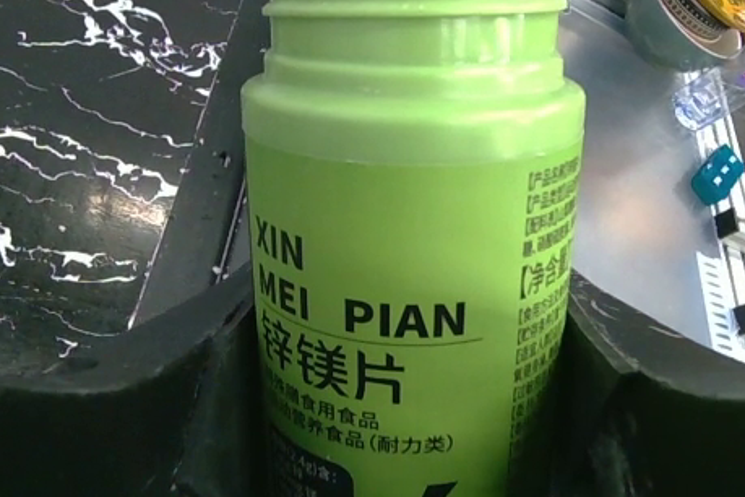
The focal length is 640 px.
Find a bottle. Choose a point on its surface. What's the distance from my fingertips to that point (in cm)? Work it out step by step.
Where the fingertips would meet: at (409, 250), depth ≈ 14.9 cm
Bottle: at (413, 114), depth ≈ 6.9 cm
Ahead = object depth − fingertip depth = 6.9 − 14.9 = -8.0 cm
Right of the fingertips ≈ 0.1 cm
Down from the fingertips ≈ -2.5 cm
Total distance = √(ahead² + right² + down²) = √((-8.0)² + 0.1² + (-2.5)²) = 8.4 cm
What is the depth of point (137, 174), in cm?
40.2
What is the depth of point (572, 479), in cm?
9.5
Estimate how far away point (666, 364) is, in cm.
7.7
